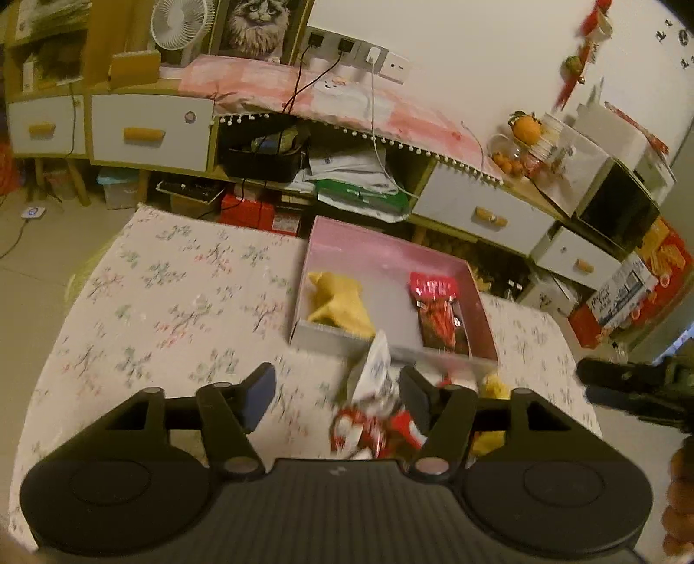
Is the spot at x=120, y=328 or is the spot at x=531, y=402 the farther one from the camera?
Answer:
spot at x=120, y=328
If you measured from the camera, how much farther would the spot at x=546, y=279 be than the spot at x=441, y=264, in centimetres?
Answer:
50.9
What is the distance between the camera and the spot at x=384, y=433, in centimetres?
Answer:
26.9
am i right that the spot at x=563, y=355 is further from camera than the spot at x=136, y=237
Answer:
yep
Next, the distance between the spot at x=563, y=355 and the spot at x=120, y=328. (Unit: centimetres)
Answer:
68.2
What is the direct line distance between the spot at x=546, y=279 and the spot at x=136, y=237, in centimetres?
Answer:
120.7
